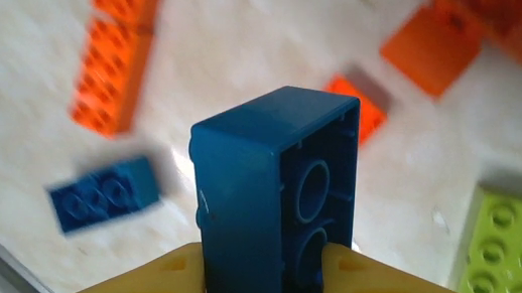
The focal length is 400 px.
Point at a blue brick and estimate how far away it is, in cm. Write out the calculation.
Location: (115, 190)
Endpoints: (96, 170), (112, 218)
Span in pixels = √((112 - 96)² + (218 - 170)²) = 51 px
Physical span ≈ 2.9 cm
Distance from the camera = focal length · physical span / span in pixels = 400 · 2.9 / 51 = 22.7 cm
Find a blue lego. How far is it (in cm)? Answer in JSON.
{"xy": [274, 158], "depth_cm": 6.7}
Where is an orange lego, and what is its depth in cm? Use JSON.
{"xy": [373, 117], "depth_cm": 18.5}
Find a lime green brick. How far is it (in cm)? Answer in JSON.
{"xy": [516, 239], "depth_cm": 16.3}
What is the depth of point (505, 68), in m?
0.17
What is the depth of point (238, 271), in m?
0.08
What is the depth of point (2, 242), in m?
0.29
